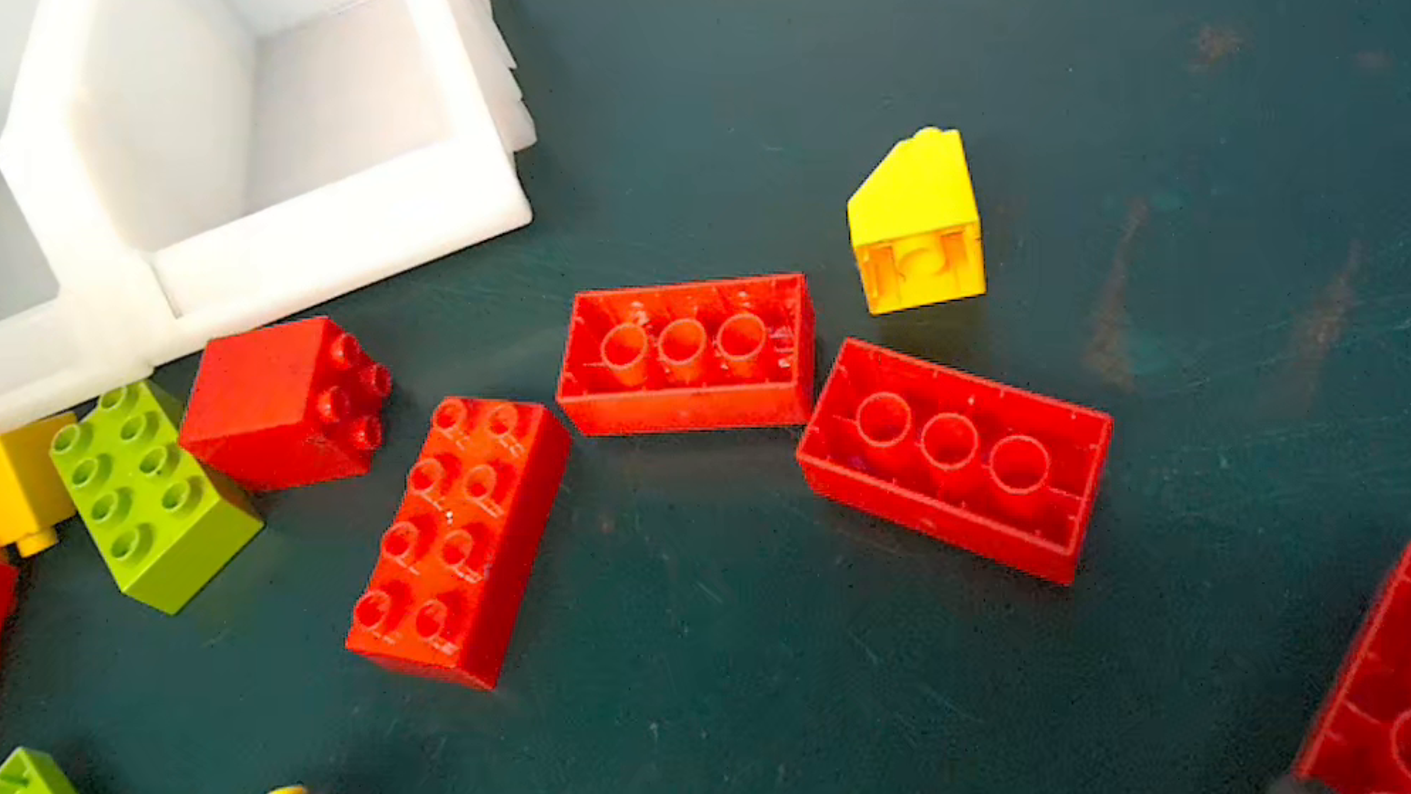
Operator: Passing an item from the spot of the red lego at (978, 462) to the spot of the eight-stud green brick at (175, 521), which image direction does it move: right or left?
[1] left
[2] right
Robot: 1
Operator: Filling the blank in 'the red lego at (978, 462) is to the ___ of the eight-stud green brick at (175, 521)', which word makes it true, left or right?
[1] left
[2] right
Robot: 2
